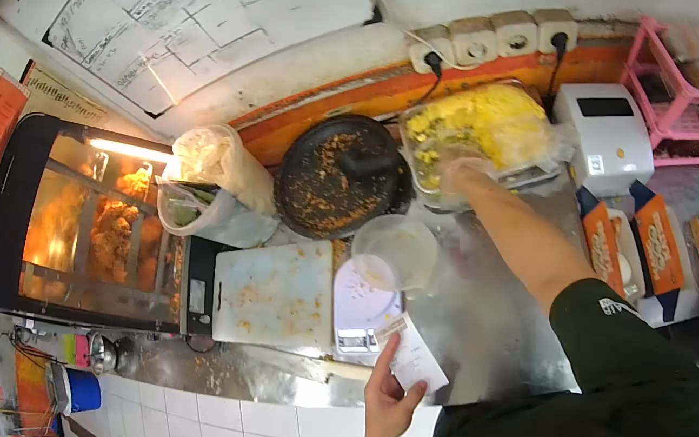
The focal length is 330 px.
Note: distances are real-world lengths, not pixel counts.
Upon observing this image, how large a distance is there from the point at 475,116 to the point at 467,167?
0.756 feet

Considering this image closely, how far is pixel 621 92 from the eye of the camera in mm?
488

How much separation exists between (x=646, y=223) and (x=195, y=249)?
1.04 meters

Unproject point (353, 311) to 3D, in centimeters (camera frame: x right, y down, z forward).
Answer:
(0.5, 18.0, 63.1)

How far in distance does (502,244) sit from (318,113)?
1.878 feet

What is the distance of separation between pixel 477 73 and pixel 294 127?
1.549 ft

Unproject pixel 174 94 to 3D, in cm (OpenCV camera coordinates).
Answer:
(-45.2, -32.0, 72.4)

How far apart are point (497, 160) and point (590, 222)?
8.62 inches

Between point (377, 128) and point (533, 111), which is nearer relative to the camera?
point (533, 111)

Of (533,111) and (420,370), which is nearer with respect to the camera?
(420,370)

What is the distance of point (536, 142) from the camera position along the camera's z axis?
0.55 m

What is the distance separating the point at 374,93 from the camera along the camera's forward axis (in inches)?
28.22

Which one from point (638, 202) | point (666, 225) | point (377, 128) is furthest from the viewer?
point (377, 128)

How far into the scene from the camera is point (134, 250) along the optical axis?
632 millimetres

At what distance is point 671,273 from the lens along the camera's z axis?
37.4 cm

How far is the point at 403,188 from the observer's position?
0.70 meters

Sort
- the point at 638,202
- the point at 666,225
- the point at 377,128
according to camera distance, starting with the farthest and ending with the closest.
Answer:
the point at 377,128 > the point at 638,202 > the point at 666,225

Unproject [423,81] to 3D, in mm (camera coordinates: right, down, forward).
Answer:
(154, -305, 676)

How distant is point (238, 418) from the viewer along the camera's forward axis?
1649mm

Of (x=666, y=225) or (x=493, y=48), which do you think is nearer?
(x=666, y=225)

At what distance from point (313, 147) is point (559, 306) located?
653 mm

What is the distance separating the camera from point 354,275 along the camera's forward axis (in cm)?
64.3

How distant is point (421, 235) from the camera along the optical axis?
651 mm
